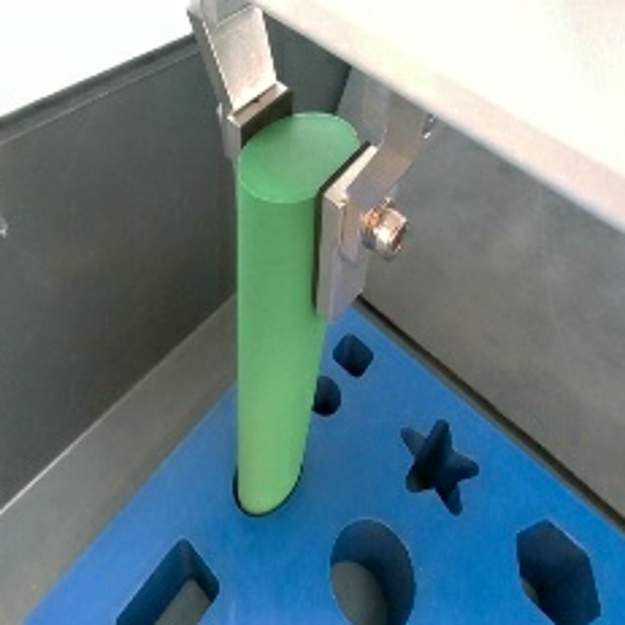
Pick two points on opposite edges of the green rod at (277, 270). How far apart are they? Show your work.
True size ≈ 14.7 cm
Opposite edges: (238, 496), (305, 115)
Size in the image = √((305 − 238)² + (496 − 115)²) = 387 px
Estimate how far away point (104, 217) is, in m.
0.252
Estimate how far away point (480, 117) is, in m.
0.074
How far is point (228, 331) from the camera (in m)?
0.339
